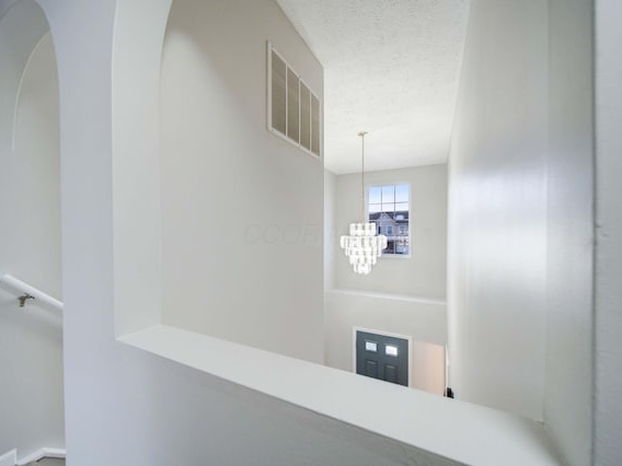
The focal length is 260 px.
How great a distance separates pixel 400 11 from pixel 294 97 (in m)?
0.87

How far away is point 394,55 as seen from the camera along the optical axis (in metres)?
2.10

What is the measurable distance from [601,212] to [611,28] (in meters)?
0.21

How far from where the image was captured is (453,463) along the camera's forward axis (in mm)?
374

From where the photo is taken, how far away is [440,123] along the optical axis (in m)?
3.35

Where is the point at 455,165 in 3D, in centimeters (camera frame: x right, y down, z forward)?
(162, -76, 290)

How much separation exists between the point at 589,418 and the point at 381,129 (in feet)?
12.2

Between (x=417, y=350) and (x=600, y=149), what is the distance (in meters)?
5.50

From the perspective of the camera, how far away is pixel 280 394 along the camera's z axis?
1.73 ft

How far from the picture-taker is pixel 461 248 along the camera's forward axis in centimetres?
219

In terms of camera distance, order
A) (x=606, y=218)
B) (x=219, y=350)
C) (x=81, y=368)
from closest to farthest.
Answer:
1. (x=606, y=218)
2. (x=219, y=350)
3. (x=81, y=368)

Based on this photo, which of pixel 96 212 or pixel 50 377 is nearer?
pixel 96 212

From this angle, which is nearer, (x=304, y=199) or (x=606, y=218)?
(x=606, y=218)

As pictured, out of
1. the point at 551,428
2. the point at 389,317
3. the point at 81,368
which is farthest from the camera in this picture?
the point at 389,317

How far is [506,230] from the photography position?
2.80 feet

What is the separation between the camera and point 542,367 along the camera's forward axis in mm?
583

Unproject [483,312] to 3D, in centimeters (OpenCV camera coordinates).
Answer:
(81, 37, 121)

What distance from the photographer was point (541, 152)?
0.58 metres

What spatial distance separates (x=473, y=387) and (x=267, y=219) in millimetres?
1564

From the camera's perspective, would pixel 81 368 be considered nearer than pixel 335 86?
Yes

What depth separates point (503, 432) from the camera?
1.35ft

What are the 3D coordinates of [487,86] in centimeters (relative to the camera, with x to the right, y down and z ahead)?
(77, -64, 113)

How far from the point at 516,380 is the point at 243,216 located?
134 cm
